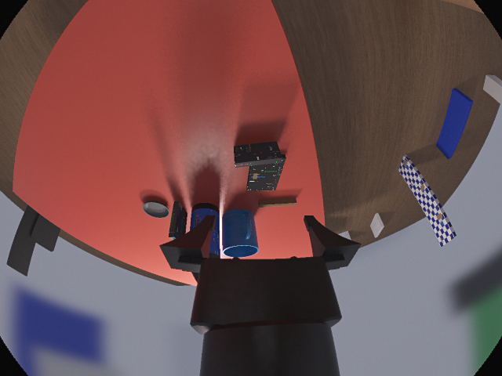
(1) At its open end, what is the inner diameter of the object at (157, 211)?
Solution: 0.06 metres
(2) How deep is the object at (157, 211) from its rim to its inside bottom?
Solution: 0.01 metres
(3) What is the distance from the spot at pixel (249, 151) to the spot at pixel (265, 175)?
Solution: 0.07 metres
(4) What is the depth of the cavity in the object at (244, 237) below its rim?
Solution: 0.09 metres
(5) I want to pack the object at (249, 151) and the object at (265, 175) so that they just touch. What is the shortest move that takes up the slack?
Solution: 0.01 metres
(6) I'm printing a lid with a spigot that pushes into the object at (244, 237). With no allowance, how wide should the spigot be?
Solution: 0.08 metres
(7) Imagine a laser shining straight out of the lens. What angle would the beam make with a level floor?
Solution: 40°
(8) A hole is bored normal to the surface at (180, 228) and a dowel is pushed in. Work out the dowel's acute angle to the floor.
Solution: 0°
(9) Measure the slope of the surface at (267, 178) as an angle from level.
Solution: 0°
